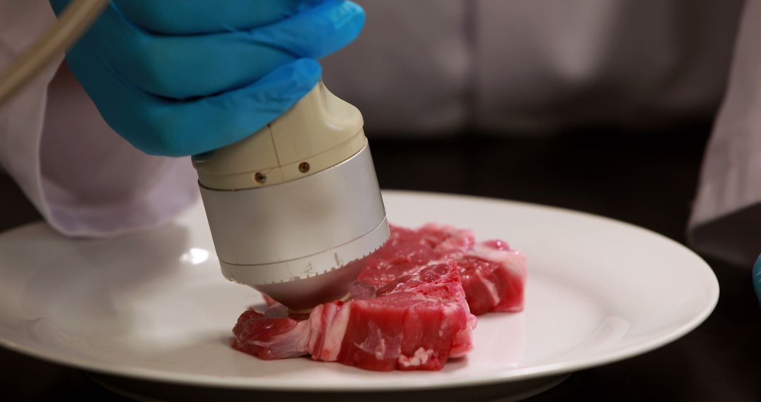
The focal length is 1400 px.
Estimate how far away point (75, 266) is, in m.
0.590
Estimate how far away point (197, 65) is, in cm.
45.5
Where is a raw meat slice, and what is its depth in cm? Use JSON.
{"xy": [398, 304], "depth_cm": 48.2}
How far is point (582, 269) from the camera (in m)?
0.570
